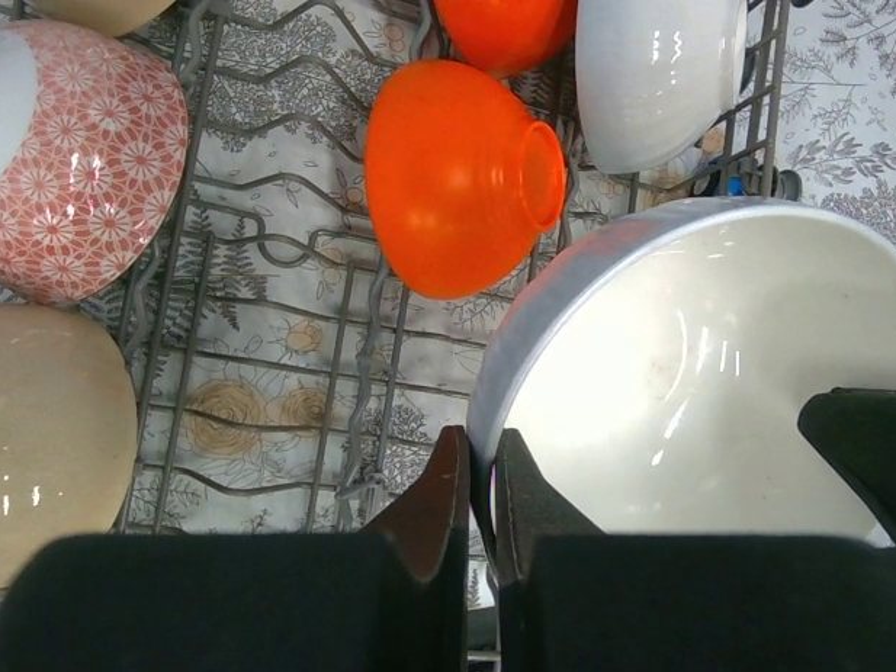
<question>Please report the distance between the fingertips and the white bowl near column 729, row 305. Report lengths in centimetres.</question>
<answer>8.0 cm.</answer>
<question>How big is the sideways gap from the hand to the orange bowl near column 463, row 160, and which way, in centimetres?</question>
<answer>Left by 1.3 cm.</answer>
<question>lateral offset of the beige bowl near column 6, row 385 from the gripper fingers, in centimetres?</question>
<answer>Left by 16.7 cm.</answer>
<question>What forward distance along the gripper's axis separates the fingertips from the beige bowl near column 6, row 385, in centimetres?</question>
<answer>4.6 cm.</answer>
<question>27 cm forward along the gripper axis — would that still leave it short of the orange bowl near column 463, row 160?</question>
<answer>Nope.</answer>
